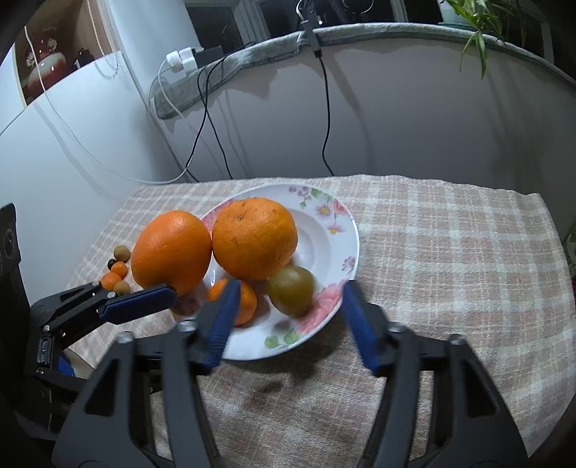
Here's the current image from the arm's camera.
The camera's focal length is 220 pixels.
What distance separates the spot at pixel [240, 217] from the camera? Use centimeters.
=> 16.6 centimeters
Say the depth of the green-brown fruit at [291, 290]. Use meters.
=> 0.142 meters
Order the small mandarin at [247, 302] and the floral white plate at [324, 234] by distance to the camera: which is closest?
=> the small mandarin
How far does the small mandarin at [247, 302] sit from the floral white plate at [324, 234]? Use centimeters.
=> 8.6 centimeters
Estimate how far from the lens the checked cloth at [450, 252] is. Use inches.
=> 6.3 inches
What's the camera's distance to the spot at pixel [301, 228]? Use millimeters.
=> 211 millimeters
